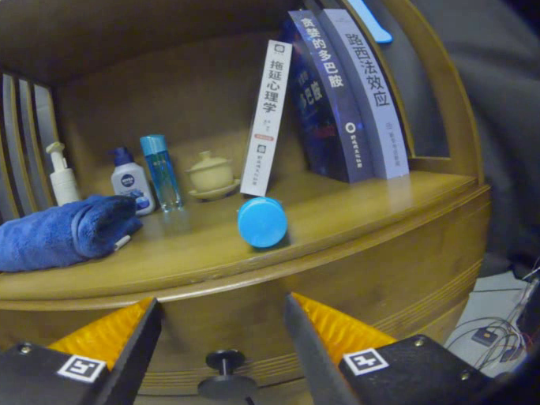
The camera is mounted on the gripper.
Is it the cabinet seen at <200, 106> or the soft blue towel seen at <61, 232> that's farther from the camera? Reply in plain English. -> In terms of distance to the camera, between the cabinet seen at <200, 106> and the soft blue towel seen at <61, 232> the larger belongs to the cabinet.
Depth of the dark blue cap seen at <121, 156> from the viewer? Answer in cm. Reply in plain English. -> Relative to the camera, the dark blue cap seen at <121, 156> sits at a depth of 37.5 centimeters.
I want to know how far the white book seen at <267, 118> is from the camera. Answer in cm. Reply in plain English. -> Seen from the camera, the white book seen at <267, 118> lies at a depth of 31.1 centimeters.
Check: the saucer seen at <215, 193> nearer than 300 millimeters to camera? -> Nope
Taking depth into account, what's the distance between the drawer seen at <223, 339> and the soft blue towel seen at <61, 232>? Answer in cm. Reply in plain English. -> A string stretched from the drawer seen at <223, 339> to the soft blue towel seen at <61, 232> would measure 17.1 centimeters.
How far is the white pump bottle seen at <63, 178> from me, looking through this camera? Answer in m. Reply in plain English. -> The distance between the lens and the white pump bottle seen at <63, 178> is 0.327 meters.
